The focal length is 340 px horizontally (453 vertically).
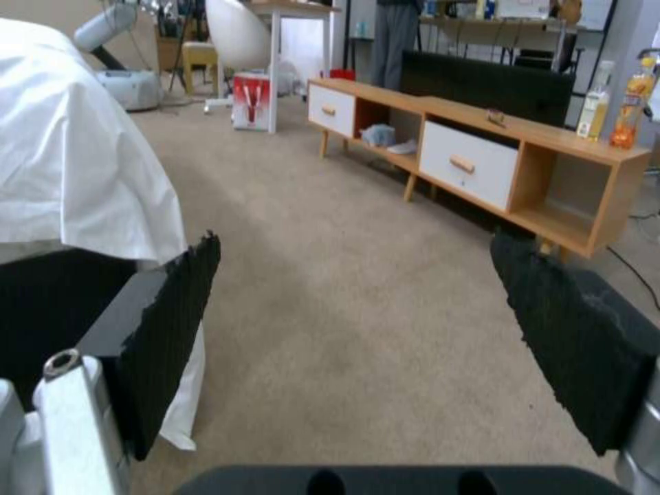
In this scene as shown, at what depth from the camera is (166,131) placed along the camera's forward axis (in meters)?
2.483

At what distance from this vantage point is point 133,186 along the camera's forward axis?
553 mm

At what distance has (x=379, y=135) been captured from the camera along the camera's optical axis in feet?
6.096

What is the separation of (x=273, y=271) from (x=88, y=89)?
745 millimetres

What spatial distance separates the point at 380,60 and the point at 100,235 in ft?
8.098

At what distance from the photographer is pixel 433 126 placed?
1527 mm

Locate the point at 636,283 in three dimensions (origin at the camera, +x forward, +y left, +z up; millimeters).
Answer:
(1290, -1182, -120)

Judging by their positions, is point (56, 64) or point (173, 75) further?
point (173, 75)

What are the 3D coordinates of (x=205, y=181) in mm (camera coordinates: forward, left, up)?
(1789, 669, 248)

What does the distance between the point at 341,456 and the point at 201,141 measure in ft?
6.924

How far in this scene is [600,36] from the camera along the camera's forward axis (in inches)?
129.24

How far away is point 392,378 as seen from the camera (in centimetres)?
84.3

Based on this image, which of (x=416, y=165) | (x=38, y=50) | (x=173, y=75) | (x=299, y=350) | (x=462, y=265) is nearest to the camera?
(x=38, y=50)

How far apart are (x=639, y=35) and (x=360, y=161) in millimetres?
2883

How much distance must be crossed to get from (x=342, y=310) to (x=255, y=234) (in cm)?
51.7

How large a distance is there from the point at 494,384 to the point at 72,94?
0.972 metres

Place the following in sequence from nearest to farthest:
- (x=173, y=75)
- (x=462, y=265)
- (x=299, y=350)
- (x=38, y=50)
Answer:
(x=38, y=50) < (x=299, y=350) < (x=462, y=265) < (x=173, y=75)

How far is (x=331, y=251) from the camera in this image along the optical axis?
1312mm

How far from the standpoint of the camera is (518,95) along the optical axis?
147.3 centimetres

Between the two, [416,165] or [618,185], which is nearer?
[618,185]

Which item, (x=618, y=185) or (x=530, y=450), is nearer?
(x=530, y=450)

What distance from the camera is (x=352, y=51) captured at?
3.938 m

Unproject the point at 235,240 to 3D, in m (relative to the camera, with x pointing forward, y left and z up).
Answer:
(1.327, 0.376, 0.009)
